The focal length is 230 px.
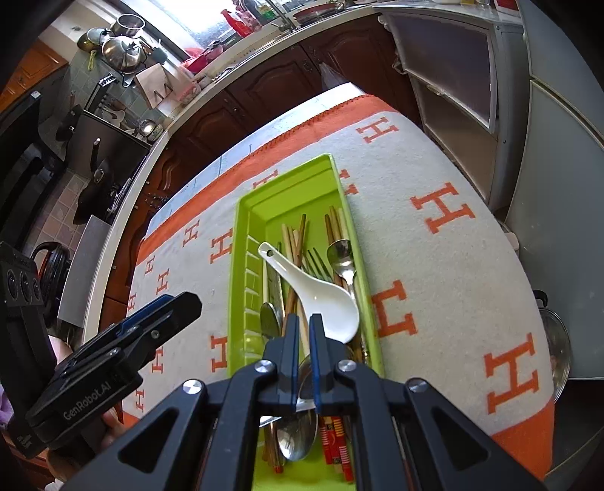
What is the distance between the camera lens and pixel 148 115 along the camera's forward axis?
0.848 m

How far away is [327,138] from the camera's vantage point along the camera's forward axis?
296 millimetres

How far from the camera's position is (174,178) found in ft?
2.750

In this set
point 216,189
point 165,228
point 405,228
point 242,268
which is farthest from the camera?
point 165,228

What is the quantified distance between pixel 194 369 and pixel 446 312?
0.915 feet

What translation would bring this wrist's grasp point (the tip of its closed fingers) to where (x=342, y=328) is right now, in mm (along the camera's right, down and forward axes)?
(27, 12, 29)

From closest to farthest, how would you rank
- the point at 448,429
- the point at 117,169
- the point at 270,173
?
the point at 448,429
the point at 270,173
the point at 117,169

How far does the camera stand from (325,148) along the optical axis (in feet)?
0.941

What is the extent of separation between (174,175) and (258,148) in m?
0.682

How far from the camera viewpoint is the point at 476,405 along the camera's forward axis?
3.94 inches

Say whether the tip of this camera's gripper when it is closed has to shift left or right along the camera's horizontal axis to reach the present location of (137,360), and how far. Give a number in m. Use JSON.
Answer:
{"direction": "left", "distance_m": 0.076}

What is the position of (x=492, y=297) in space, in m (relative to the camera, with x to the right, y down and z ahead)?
(0.139, 0.027, 0.125)

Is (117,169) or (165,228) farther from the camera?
(117,169)

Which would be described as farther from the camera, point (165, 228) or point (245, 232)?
point (165, 228)

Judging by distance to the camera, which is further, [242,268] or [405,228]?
[242,268]

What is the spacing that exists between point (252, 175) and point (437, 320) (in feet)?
1.081

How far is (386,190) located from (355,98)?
223mm

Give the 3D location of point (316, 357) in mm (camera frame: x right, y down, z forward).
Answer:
(6, 37, 84)

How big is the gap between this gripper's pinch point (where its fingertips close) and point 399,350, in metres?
0.077

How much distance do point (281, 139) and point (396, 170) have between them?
0.229 m

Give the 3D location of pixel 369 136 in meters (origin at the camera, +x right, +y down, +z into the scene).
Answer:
(0.085, -0.160, 0.257)

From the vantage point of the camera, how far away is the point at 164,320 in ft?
0.348

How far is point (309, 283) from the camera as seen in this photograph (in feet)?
0.630

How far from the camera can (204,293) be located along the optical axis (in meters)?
0.290

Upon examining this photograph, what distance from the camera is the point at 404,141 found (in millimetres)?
225

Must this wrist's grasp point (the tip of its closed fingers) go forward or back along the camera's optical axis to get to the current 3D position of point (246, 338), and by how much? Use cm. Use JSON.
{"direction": "forward", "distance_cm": 5.9}

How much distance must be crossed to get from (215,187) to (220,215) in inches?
3.84
